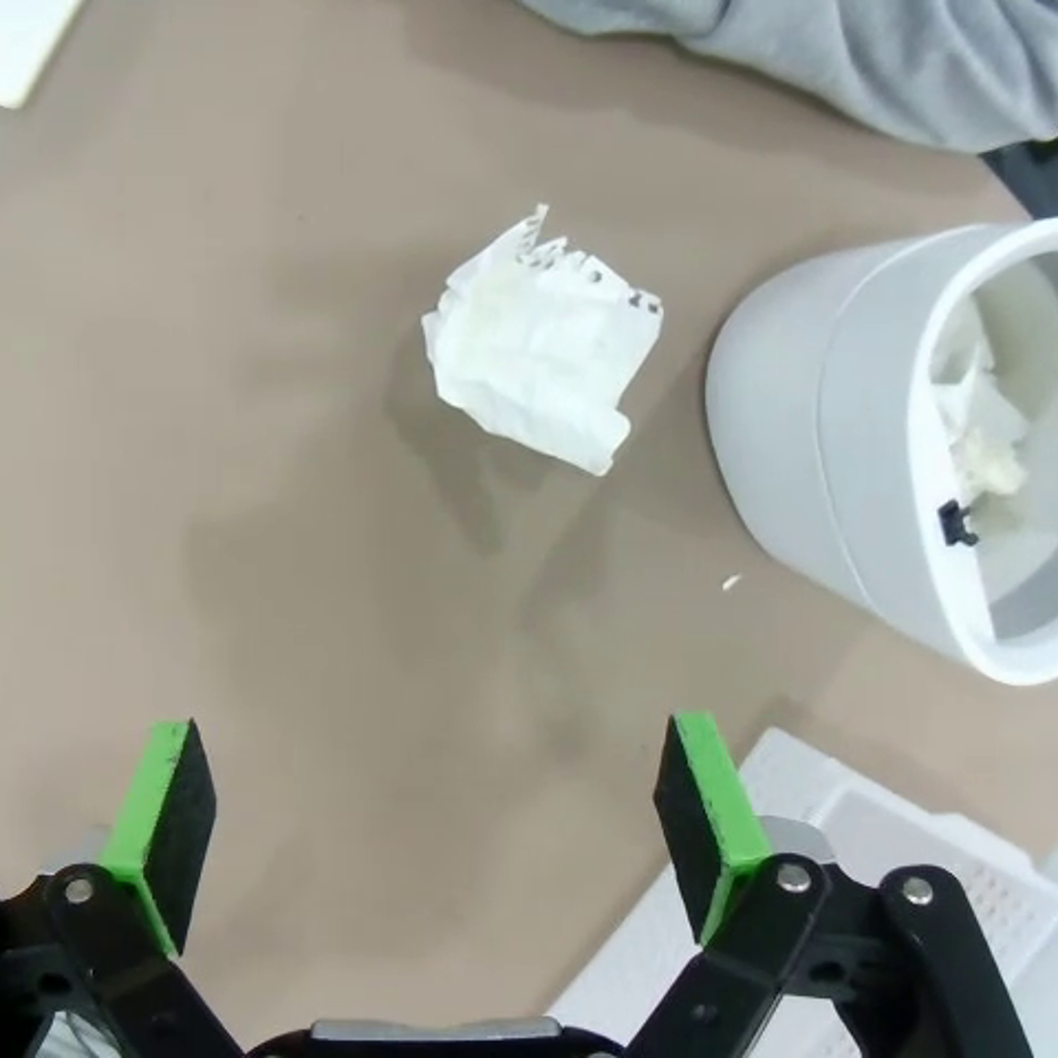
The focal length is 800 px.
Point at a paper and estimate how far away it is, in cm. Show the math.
Position in the image: (541, 336)
Opposite edges: (452, 273), (619, 391)
Size in pixels = √((619 - 452)² + (391 - 273)²) = 204 px
Real size ≈ 7.3 cm
Distance = focal length · real size / size in pixels = 800 · 7.3 / 204 = 28.6 cm
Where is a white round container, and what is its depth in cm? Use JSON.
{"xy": [829, 441], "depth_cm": 21.8}
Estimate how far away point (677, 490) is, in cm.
31.4
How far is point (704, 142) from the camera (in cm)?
28.4
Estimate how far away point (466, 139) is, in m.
0.272
